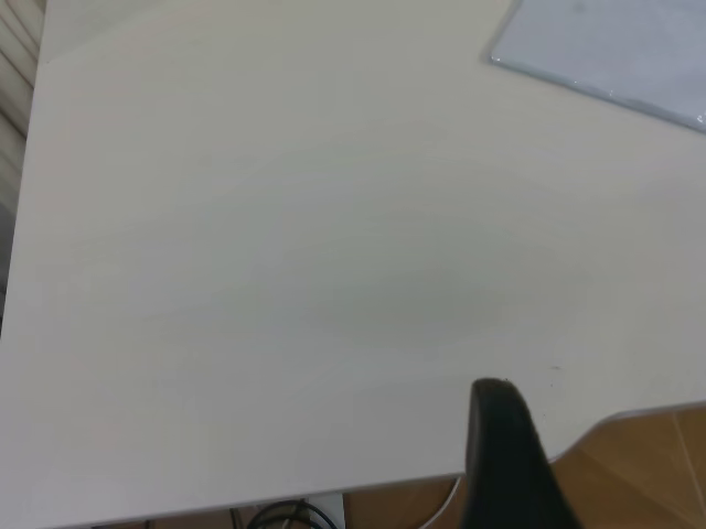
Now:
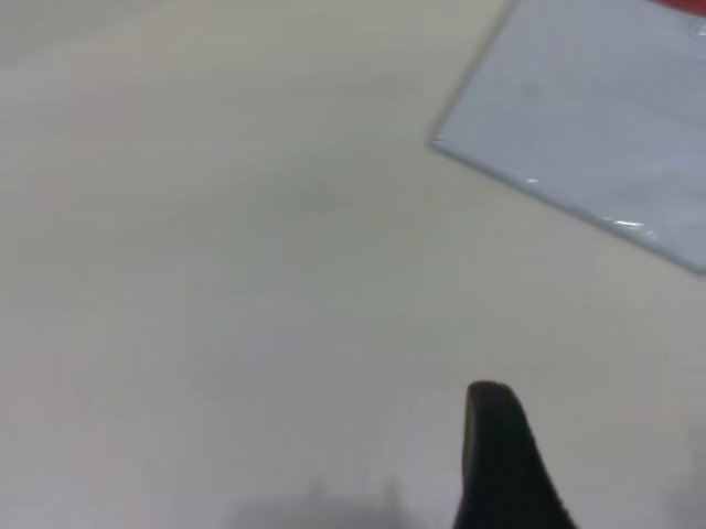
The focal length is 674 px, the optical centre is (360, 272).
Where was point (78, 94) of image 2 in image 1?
[167, 46]
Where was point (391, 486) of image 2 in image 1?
[456, 350]
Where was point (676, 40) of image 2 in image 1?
out of view
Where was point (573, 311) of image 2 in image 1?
[633, 190]
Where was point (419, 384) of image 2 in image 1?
[481, 261]
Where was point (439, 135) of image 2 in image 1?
[492, 50]
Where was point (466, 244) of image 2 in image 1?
[522, 139]
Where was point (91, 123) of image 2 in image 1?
[178, 68]
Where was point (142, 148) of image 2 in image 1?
[222, 84]
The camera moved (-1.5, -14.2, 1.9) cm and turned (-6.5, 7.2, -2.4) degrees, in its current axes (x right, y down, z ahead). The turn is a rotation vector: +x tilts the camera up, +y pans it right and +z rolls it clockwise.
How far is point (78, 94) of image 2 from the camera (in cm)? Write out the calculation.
In image 1: (167, 46)
Lens distortion: small
Without the rotation = (167, 46) rotated by (6.5, -7.2, 2.4) degrees = (72, -67)
Shift in y = -67 - 94 = -161 px
Pixels from centre = -67 - 272 = -339 px
Depth = (focal length * move down - pixels from centre * move ahead) / shift = (674 * (-14.2) - (-339) * 1.9) / (-161) = (-9570.8 - (-644.1)) / (-161) = -8926.7 / (-161) = 55.4 cm
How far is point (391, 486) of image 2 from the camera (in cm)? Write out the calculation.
In image 1: (456, 350)
Lens distortion: small
Without the rotation = (456, 350) rotated by (6.5, -7.2, 2.4) degrees = (369, 275)
Shift in y = 275 - 486 = -211 px
Pixels from centre = 275 - 272 = 3 px
Depth = (focal length * move down - pixels from centre * move ahead) / shift = (674 * (-14.2) - 3 * 1.9) / (-211) = (-9570.8 - 5.7) / (-211) = -9576.5 / (-211) = 45.4 cm
